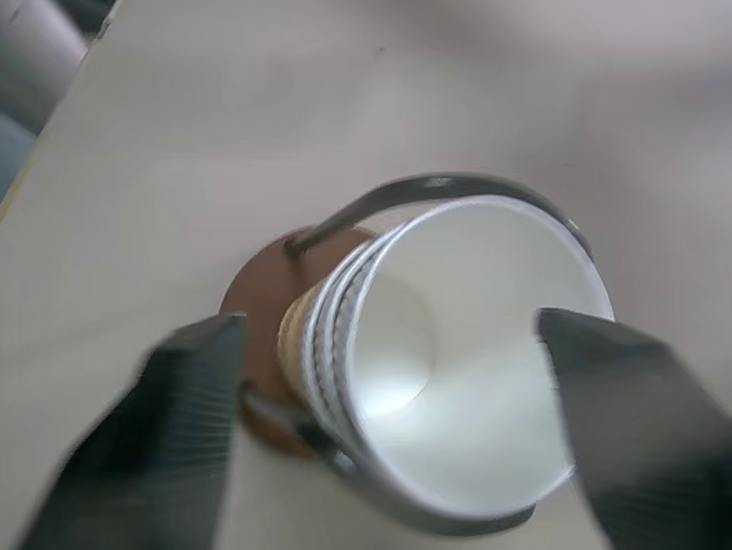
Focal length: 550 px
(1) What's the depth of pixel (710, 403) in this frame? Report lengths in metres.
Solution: I'd estimate 0.068 metres.
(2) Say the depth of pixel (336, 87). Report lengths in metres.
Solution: 0.267 metres or so.
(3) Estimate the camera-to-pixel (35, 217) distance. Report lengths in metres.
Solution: Roughly 0.216 metres.
